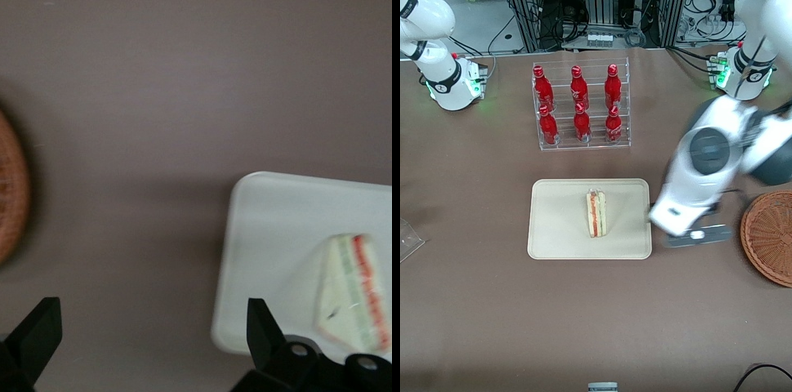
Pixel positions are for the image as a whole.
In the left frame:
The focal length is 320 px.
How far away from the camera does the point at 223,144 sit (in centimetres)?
41.0

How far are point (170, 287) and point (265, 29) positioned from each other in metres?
0.358

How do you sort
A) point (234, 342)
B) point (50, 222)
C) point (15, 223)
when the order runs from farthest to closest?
point (234, 342) > point (50, 222) > point (15, 223)

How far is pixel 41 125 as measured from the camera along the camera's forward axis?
1.331ft

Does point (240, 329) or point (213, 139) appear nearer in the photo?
point (213, 139)

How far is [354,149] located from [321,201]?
77 millimetres

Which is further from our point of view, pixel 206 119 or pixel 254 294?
pixel 254 294

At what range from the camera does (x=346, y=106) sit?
400 millimetres

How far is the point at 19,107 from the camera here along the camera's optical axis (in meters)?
0.401

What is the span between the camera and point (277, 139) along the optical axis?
1.339ft

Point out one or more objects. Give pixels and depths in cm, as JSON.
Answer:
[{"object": "sandwich", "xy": [355, 293], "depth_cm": 42.6}, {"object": "tray", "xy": [275, 244], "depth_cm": 43.3}]

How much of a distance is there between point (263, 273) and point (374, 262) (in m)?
0.146

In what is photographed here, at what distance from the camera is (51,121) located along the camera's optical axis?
0.405 metres

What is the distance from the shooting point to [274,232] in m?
0.430

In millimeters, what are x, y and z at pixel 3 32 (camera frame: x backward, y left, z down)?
(-385, 240, -205)

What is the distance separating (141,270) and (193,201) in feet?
0.405

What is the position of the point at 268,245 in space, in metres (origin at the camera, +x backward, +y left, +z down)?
(-0.433, -0.097, 0.067)

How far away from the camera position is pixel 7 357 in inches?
3.88
